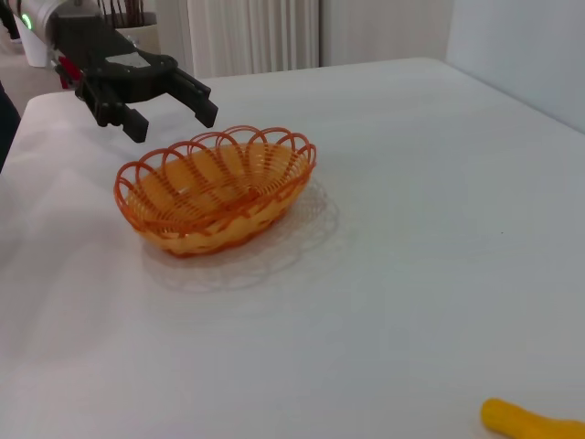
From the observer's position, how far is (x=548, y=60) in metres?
0.66

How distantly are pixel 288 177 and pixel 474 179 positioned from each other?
17.5 centimetres

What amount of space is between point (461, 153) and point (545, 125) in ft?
0.44

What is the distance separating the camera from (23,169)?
0.55m

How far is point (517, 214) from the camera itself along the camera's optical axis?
459 mm

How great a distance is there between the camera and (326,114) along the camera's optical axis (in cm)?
67.5

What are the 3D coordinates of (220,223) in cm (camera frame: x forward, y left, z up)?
(38.6, 5.4, -0.2)

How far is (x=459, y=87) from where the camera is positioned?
0.76 meters

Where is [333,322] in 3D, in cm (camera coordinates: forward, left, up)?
(34.7, -2.2, -6.4)

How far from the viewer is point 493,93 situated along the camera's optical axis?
2.396 ft

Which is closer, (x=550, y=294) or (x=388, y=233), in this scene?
(x=550, y=294)

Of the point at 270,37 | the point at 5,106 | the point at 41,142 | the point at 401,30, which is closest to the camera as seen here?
the point at 41,142

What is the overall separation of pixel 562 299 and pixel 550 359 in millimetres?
61

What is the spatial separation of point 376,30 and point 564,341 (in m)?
1.02

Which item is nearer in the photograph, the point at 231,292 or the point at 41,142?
the point at 231,292

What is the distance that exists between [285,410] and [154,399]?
7.0cm

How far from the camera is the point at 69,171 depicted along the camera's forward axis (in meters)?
0.55

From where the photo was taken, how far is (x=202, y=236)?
0.38 metres

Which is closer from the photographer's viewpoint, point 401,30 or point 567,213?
point 567,213

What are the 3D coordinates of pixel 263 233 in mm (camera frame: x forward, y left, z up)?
(440, 28, -10)

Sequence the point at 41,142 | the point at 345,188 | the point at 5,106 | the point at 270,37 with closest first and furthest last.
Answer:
the point at 345,188
the point at 41,142
the point at 5,106
the point at 270,37

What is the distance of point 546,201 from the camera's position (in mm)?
477

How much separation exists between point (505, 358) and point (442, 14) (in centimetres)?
75.8
